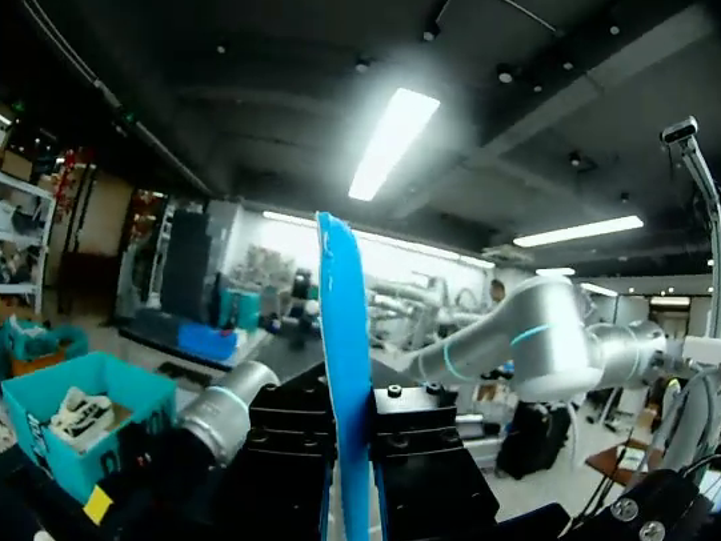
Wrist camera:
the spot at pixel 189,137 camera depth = 342 cm
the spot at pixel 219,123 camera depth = 375 cm
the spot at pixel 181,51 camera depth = 197 cm
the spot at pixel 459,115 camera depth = 276 cm
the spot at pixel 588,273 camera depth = 594 cm
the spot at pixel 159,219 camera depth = 334 cm
